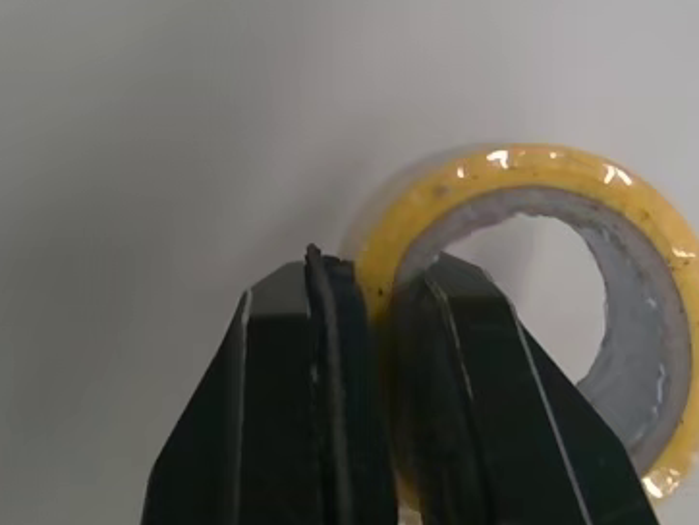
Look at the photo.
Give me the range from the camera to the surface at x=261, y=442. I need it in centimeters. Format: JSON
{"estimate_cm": 6.5}
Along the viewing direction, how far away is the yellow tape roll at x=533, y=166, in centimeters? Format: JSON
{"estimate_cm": 9.3}
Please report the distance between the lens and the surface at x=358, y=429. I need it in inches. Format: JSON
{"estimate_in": 2.6}
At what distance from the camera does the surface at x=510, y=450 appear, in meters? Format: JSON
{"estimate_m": 0.066}
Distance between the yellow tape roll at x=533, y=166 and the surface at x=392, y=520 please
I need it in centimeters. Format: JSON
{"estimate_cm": 4.7}
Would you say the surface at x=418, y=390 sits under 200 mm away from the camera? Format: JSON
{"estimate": true}
